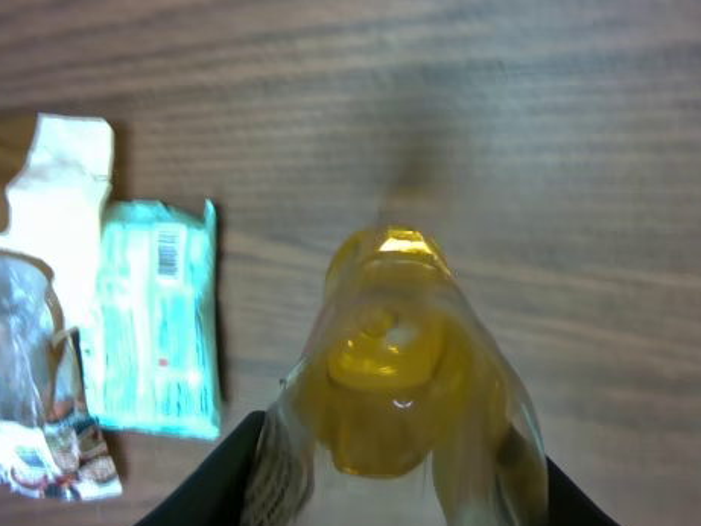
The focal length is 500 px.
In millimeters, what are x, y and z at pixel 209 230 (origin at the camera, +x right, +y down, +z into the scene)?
(-70, -17, 255)

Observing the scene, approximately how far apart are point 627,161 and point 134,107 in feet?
0.82

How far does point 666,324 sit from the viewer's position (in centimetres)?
24.3

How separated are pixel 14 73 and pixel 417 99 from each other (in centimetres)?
20.8

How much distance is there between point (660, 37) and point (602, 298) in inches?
5.03

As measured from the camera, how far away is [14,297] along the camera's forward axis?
0.26 m

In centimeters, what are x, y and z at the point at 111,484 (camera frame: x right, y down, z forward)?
(-14.1, 13.2, 30.6)

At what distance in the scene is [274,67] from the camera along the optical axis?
0.804 feet

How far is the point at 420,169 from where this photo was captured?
0.24 metres

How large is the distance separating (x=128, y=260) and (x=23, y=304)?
2.36 inches

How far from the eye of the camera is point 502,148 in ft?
0.78

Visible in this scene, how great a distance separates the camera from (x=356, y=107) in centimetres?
24.3

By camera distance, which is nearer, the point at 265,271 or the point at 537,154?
the point at 537,154

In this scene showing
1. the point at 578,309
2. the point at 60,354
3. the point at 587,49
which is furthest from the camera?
the point at 60,354

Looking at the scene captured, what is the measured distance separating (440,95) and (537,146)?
54mm

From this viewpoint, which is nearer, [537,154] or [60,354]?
[537,154]

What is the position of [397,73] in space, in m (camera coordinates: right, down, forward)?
(0.023, -0.092, 0.236)

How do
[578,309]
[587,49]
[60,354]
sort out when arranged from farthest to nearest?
[60,354]
[578,309]
[587,49]

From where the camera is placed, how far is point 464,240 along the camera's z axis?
0.820 ft

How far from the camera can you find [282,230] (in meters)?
0.26

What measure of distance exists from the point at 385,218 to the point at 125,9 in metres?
0.16

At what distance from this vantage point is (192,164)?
0.865 ft
